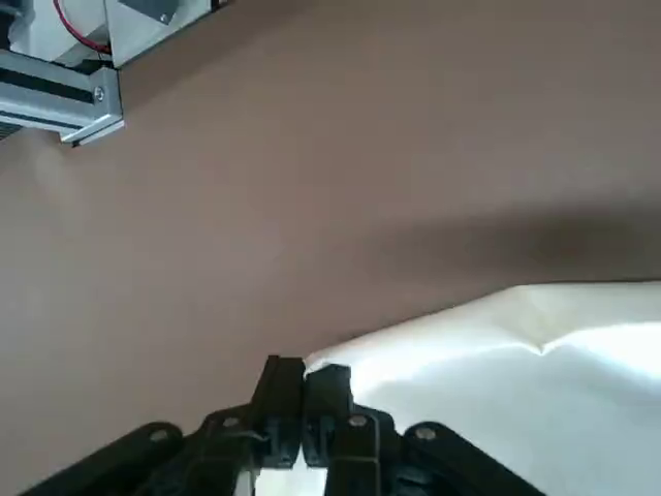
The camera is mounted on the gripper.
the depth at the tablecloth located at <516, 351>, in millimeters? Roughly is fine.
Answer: 177 mm
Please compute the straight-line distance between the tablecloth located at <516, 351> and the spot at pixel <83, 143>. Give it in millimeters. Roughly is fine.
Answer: 381 mm
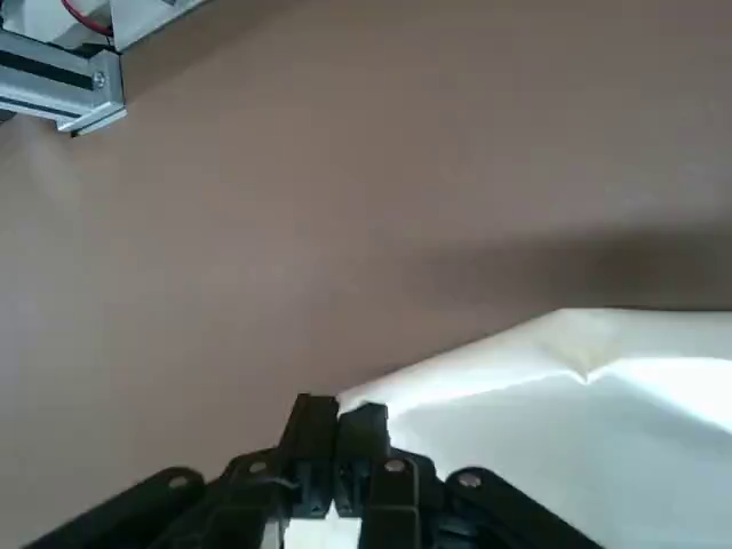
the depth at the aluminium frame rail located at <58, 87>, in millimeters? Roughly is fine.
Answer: 317 mm
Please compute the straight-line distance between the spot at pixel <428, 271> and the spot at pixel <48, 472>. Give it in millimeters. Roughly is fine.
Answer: 437 mm
